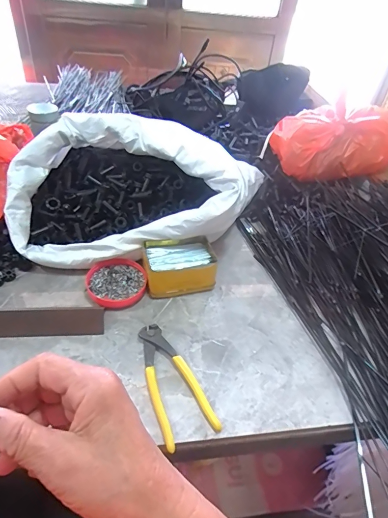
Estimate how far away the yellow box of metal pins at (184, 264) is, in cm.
57.7
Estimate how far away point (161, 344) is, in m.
0.449
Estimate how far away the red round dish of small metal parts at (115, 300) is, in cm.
55.2
